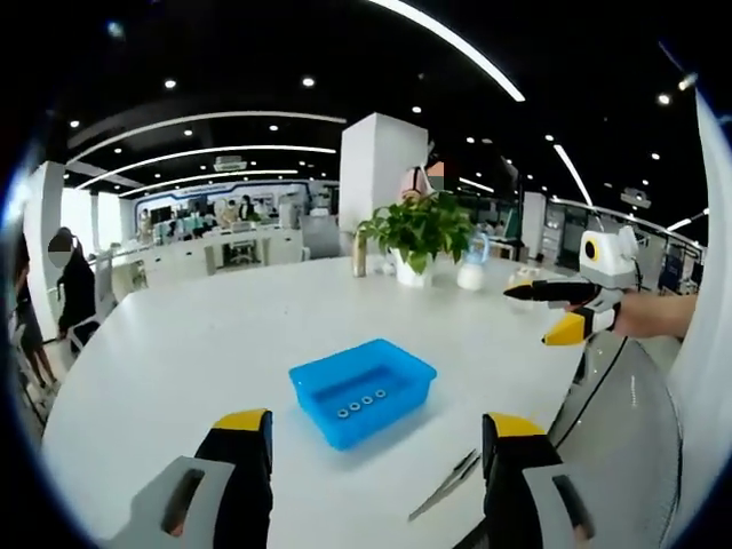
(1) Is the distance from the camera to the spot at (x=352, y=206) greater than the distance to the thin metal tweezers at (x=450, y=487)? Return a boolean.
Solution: True
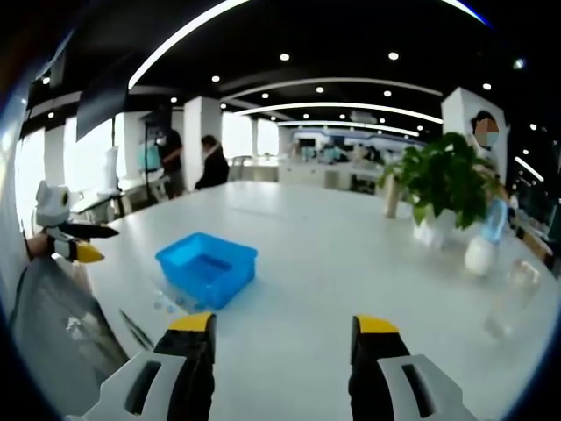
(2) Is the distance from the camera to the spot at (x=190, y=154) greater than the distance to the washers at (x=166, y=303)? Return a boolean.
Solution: True
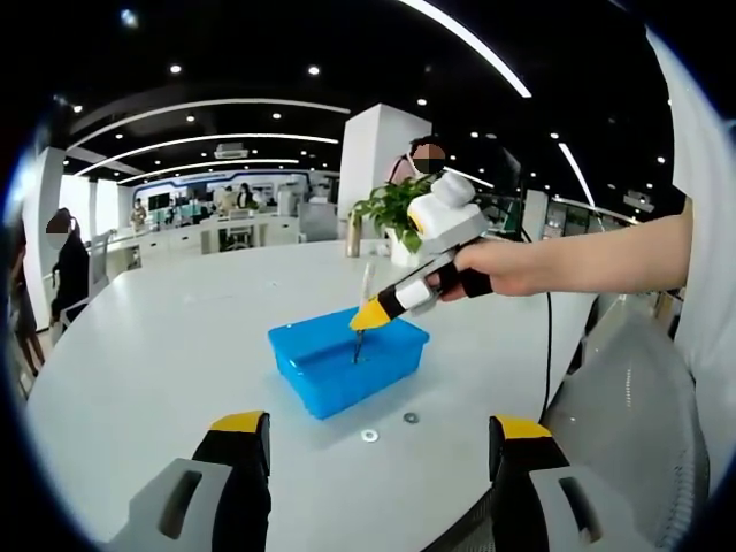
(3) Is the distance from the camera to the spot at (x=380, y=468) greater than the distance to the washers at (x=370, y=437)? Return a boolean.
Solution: False
